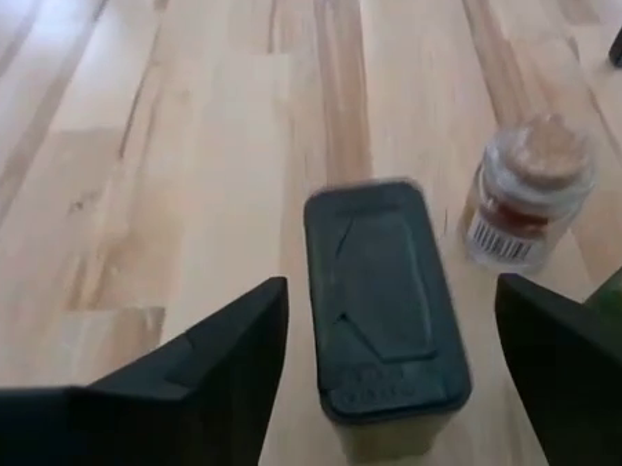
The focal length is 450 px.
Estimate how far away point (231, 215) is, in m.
0.214
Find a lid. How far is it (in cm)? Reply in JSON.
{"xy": [392, 364], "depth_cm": 9.2}
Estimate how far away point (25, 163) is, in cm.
23.6
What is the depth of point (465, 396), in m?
0.090
